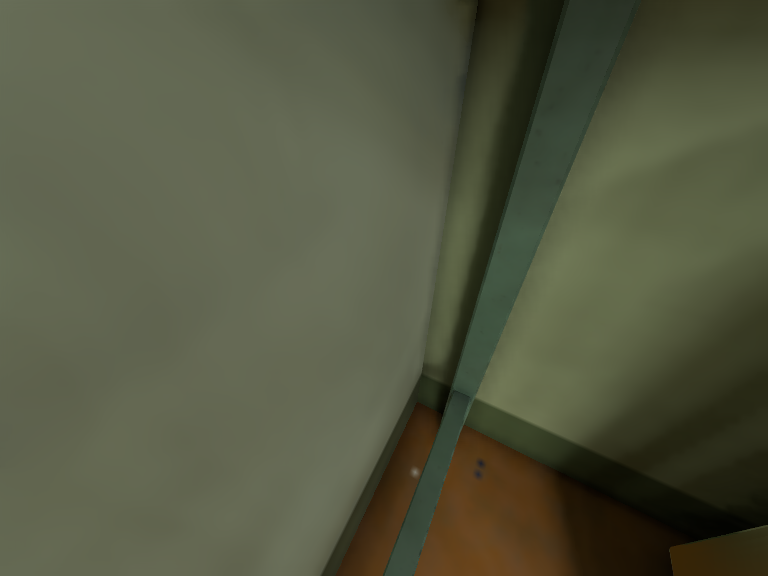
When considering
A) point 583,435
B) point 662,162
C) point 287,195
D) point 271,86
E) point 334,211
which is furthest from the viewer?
point 583,435

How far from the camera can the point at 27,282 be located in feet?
0.200

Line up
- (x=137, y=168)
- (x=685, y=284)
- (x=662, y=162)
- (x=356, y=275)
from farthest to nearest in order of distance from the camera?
(x=685, y=284)
(x=662, y=162)
(x=356, y=275)
(x=137, y=168)

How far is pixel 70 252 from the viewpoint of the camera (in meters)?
0.065

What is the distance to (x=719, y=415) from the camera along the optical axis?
0.343 metres

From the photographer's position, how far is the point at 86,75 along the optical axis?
5.9 cm

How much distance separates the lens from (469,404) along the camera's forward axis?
475 mm

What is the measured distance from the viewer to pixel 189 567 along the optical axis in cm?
13.7

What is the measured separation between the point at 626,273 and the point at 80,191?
1.325 feet

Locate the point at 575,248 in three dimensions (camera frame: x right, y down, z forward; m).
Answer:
(0.211, -0.043, 0.311)

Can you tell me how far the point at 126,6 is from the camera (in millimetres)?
61

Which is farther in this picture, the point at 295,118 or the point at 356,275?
the point at 356,275

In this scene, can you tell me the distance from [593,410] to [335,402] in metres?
0.424

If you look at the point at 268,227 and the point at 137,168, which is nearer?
the point at 137,168

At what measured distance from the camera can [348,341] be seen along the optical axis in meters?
0.218

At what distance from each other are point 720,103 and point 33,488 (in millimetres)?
407

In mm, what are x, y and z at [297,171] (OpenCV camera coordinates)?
(-36, -49, 119)

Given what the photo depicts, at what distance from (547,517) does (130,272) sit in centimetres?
71.2

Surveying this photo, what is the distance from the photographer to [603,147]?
0.251m

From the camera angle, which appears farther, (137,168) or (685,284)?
(685,284)

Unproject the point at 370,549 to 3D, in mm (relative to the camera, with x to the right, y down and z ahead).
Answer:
(-23, 448, 484)

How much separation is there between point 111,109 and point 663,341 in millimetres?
473

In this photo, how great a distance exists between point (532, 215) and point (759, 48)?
161 millimetres
